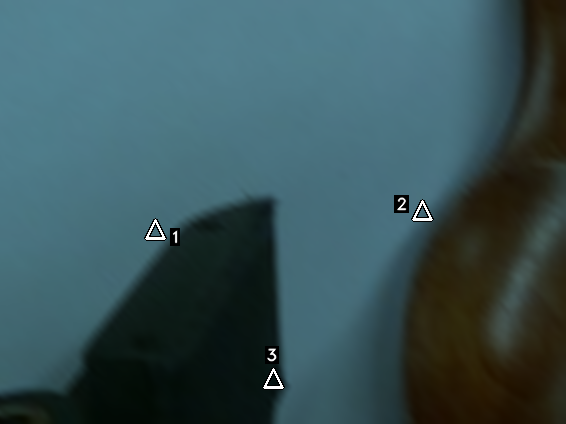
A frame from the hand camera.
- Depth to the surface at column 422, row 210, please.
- approximately 13.4 cm
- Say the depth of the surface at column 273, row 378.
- approximately 10.5 cm
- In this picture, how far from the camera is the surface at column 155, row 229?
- approximately 13.2 cm
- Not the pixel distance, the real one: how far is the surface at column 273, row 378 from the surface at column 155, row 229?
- approximately 3.7 cm
